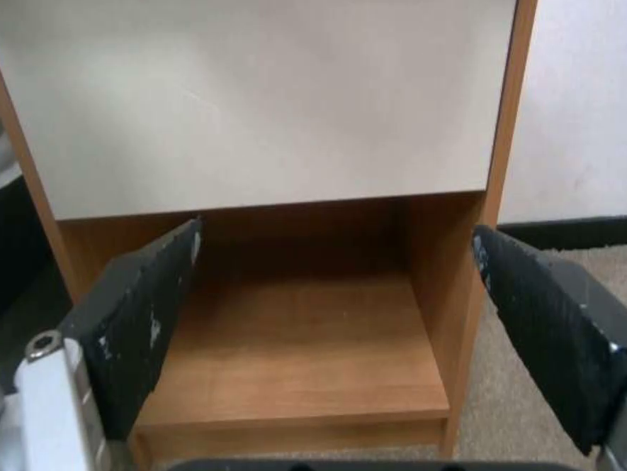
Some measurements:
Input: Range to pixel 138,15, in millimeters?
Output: Looks like 223 millimeters.
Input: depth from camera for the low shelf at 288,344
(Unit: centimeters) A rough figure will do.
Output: I'd say 47 centimeters.
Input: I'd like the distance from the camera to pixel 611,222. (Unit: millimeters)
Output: Approximately 641 millimeters.
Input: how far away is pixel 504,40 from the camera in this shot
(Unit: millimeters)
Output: Roughly 232 millimeters from the viewpoint.
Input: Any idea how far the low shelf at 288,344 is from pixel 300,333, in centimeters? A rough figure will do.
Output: It's about 2 centimeters.
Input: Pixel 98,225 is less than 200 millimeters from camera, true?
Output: no
